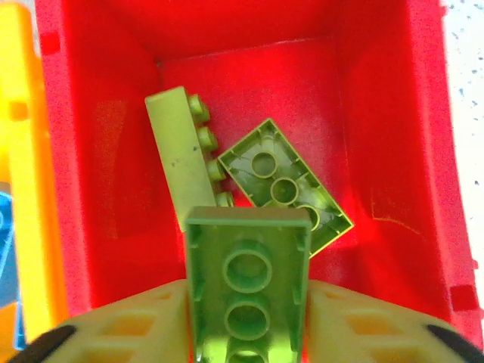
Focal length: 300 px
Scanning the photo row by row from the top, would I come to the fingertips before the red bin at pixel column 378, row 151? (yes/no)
No.

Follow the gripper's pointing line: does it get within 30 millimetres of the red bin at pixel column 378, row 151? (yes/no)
no

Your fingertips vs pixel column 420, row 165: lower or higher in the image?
In the image, the fingertips appear lower than pixel column 420, row 165.

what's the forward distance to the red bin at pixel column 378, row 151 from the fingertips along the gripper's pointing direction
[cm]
4.3 centimetres in the pointing direction.

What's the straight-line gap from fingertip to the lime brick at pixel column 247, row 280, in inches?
roughly 0.7 inches

